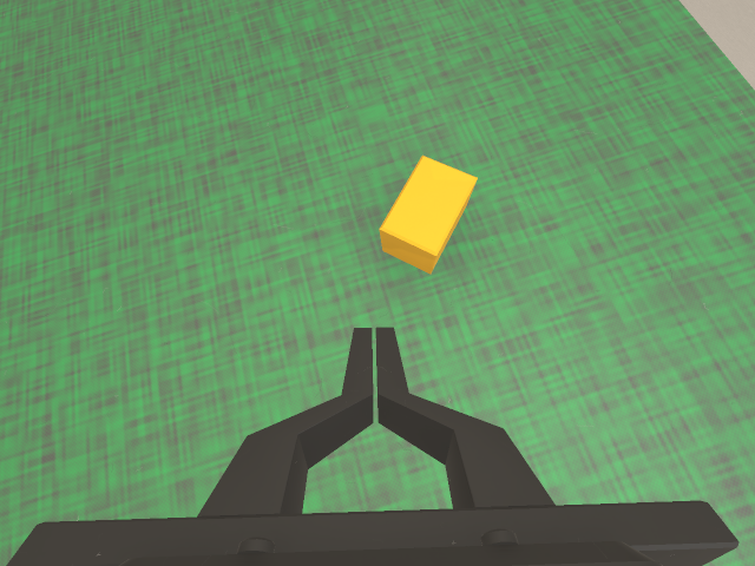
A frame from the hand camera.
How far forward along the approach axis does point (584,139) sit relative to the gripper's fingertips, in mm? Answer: Estimated 118 millimeters.
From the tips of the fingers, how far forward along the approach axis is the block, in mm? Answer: 62 millimeters from the fingertips.
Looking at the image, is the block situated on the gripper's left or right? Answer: Right, judging by the image.
